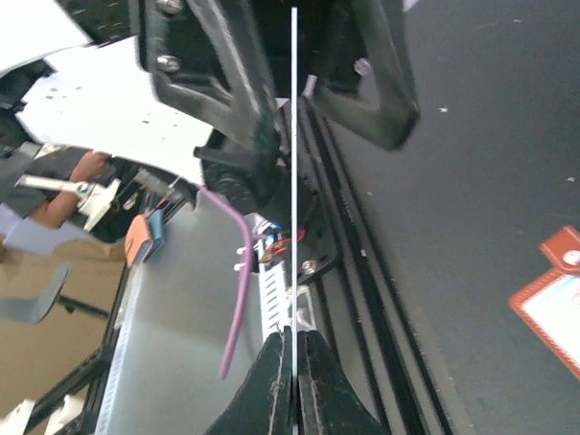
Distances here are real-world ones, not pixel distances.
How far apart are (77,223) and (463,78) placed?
4.604 feet

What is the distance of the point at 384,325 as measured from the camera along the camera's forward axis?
1.024 feet

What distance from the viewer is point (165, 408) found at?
18.65 inches

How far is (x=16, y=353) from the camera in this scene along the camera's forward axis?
7.839 ft

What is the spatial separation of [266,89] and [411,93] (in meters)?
0.045

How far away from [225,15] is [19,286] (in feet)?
11.281

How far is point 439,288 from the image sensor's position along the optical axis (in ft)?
0.956

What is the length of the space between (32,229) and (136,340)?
295.8 centimetres

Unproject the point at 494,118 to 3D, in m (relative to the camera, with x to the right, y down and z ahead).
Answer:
(0.184, -0.089, 0.338)

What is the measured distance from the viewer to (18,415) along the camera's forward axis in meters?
0.756

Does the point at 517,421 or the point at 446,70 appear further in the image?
the point at 446,70

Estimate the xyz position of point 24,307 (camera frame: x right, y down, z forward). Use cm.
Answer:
(-149.4, 50.4, 206.4)

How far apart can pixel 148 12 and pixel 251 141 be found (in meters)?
0.075

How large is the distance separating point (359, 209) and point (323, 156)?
0.124 meters

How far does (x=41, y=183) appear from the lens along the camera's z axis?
4.046 feet

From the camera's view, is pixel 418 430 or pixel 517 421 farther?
pixel 418 430

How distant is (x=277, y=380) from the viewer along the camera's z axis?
2.73 inches

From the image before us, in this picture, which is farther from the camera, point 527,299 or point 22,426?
point 22,426

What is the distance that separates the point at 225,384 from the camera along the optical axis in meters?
0.412

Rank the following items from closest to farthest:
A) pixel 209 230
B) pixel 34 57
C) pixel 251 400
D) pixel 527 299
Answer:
pixel 251 400 → pixel 527 299 → pixel 34 57 → pixel 209 230

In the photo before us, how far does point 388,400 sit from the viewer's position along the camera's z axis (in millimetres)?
270

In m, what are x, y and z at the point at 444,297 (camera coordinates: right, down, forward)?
(0.117, 0.061, 0.285)

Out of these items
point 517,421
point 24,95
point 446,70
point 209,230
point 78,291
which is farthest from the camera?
point 78,291
